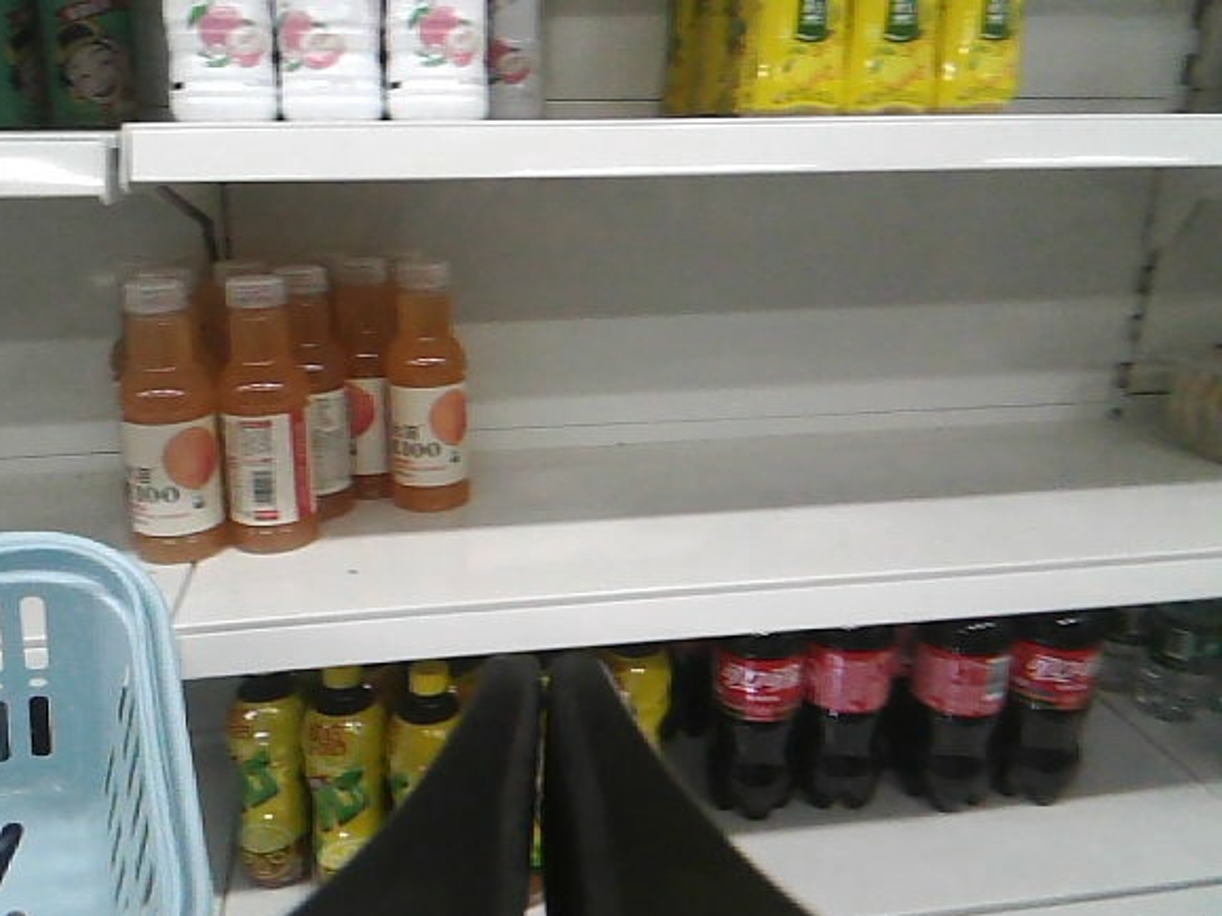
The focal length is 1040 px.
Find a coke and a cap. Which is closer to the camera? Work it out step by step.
Coke: pixel (760, 665), depth ≈ 88.4 cm
Cap: pixel (254, 290), depth ≈ 71.9 cm
Compare the depths: 71.9 < 88.4
Closer: cap
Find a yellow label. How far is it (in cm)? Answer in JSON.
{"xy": [965, 36], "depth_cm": 69.6}
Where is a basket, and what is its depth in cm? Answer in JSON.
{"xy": [43, 866], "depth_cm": 43.9}
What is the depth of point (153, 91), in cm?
83.4
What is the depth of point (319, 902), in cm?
7.1
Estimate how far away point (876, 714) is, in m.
0.919
